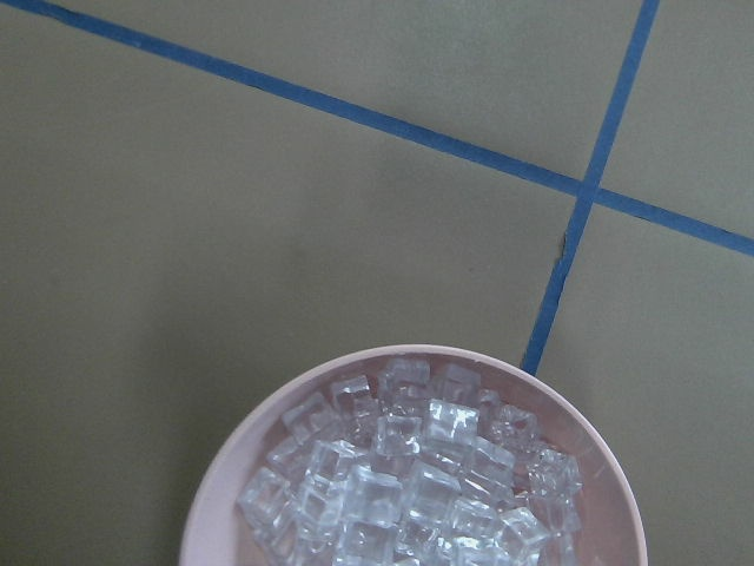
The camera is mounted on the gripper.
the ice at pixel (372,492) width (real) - 1 in
